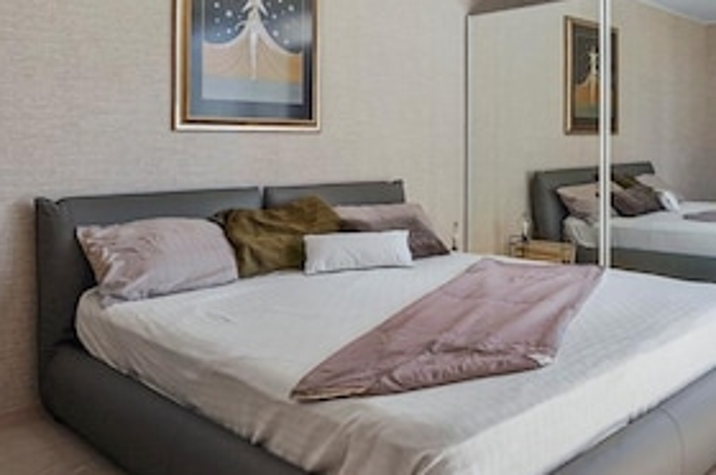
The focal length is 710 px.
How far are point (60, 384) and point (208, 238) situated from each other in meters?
0.80

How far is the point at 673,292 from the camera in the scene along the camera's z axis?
2746 millimetres

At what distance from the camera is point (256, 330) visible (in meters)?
2.57

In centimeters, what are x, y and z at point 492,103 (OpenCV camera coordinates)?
(96, -96, 484)

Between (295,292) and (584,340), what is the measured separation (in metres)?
1.27

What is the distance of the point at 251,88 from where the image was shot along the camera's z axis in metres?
3.85

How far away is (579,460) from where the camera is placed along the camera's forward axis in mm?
1911

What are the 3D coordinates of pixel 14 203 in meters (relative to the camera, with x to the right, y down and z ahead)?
(-1.41, -0.17, 3.24)

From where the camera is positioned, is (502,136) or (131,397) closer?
(131,397)

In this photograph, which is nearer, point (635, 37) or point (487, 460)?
point (487, 460)

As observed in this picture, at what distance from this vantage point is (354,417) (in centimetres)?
186

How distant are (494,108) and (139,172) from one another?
243cm

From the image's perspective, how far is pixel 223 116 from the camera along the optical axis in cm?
377

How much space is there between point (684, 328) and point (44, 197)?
267 cm

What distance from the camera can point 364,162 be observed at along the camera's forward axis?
443 cm

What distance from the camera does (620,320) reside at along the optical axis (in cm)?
244

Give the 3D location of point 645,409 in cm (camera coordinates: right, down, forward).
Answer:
(91, 54, 219)

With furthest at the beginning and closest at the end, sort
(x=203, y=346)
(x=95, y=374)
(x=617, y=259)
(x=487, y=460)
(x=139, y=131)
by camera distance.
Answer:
(x=617, y=259), (x=139, y=131), (x=95, y=374), (x=203, y=346), (x=487, y=460)

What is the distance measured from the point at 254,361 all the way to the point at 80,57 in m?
1.82

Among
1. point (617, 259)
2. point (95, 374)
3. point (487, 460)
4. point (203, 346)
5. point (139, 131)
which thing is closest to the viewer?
point (487, 460)

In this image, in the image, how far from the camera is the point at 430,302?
2767mm

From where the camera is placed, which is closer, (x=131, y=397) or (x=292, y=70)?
(x=131, y=397)

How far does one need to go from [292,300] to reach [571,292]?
43.8 inches
